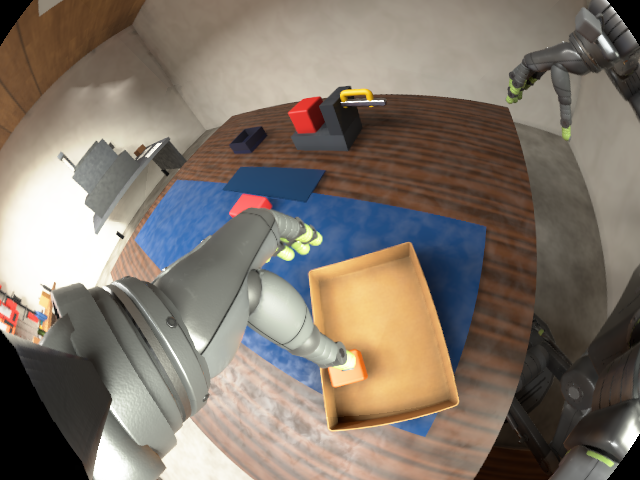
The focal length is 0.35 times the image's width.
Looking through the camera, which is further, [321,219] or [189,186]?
[189,186]

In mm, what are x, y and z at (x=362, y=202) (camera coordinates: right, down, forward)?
(115, -101, 596)

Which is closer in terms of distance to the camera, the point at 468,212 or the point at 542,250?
the point at 468,212

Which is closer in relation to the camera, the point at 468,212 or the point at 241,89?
the point at 468,212

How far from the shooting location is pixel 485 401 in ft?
0.86

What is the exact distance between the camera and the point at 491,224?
0.44 meters

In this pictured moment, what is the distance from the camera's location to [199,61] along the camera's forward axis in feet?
8.49

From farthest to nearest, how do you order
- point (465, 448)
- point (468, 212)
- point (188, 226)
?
1. point (188, 226)
2. point (468, 212)
3. point (465, 448)

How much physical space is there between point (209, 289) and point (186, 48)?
14.984 feet

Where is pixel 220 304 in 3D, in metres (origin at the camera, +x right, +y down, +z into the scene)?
(-0.036, 0.023, 0.073)

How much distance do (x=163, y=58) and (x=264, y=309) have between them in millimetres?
5347

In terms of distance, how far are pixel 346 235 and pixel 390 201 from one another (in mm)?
155

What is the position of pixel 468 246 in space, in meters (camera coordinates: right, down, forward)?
(0.332, 0.015, 0.429)

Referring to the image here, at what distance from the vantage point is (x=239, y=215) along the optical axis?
0.12 metres

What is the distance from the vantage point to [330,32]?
67.74 inches

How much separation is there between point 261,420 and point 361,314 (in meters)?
0.33

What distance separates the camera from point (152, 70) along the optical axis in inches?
107.66

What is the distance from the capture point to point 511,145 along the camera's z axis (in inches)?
20.87

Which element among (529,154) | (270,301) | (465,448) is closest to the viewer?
(270,301)

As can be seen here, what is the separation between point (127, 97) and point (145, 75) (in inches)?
23.56

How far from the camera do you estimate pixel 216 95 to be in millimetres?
3256

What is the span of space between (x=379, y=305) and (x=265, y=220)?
373 millimetres

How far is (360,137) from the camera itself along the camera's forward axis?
2.561 feet
